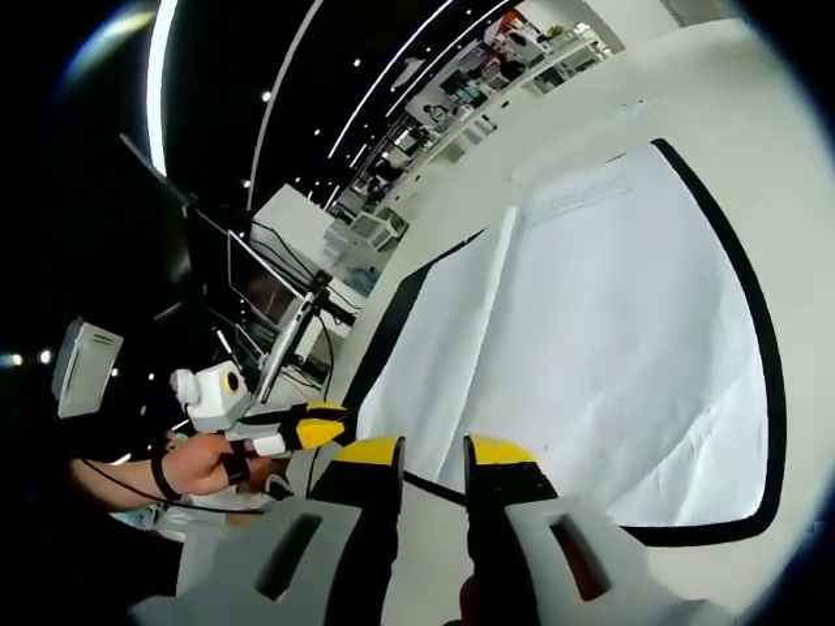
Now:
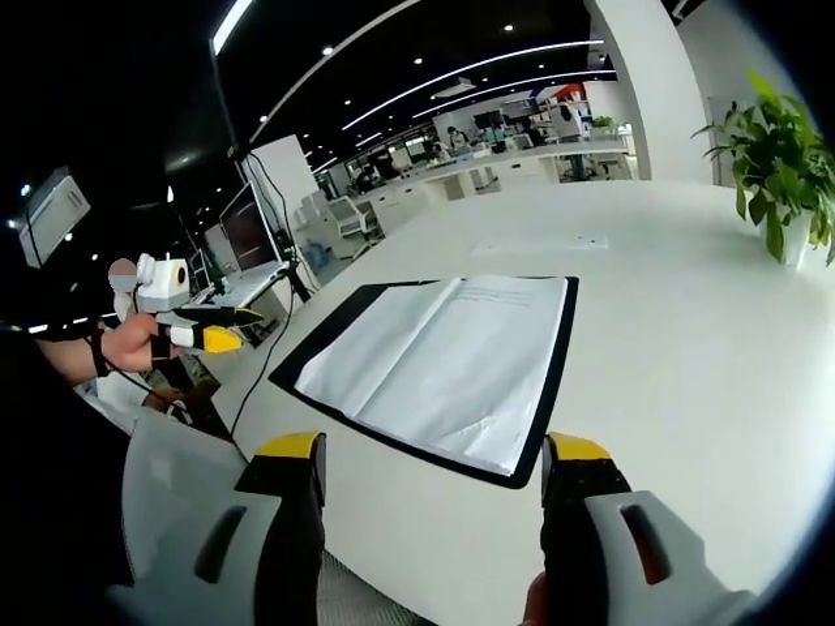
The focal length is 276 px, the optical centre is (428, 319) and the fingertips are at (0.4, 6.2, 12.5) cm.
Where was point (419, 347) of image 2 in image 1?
[504, 320]
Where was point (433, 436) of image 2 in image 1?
[604, 494]
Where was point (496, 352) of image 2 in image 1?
[638, 274]
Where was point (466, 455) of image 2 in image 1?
[682, 524]
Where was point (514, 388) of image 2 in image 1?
[714, 336]
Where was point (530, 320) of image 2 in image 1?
[649, 202]
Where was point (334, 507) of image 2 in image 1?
out of view
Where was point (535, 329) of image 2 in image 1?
[668, 211]
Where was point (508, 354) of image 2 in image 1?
[658, 267]
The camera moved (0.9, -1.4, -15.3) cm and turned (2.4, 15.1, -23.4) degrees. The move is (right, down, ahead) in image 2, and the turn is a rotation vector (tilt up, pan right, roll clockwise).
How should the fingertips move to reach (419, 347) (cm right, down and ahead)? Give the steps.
Match in image 1: (504, 320)
Lens distortion: small
Corrected for the turn = (504, 320) rotated by (-2.4, -15.1, 23.4) degrees = (423, 346)
Parallax in x = 423 − 419 = 4 px, too small to triangulate
Depth by eye ≈ 36.4 cm
Right of the camera = (x − centre x) × depth / focal length = (419 − 428) × 36.4 / 276 = -1.2 cm
Down from the camera = (y − centre y) × depth / focal length = (347 − 319) × 36.4 / 276 = 3.7 cm
Offset = (right, down, depth) − fingertips = (-1.2, 3.7, 36.4) − (0.4, 6.2, 12.5) = (-1.6, -2.5, 23.9) cm
Between the fingers? no
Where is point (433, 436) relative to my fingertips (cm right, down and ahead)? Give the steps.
Match in image 1: (604, 494)
Lens distortion: too large to triangulate
Depth by eye ≈ 24.2 cm
Right of the camera ≈ 0.5 cm
Down from the camera ≈ 11.0 cm
Offset = (right, down, depth) − fingertips = (0.5, 11.0, 24.2) − (0.4, 6.2, 12.5) = (0.1, 4.8, 11.7) cm
Between the fingers? no
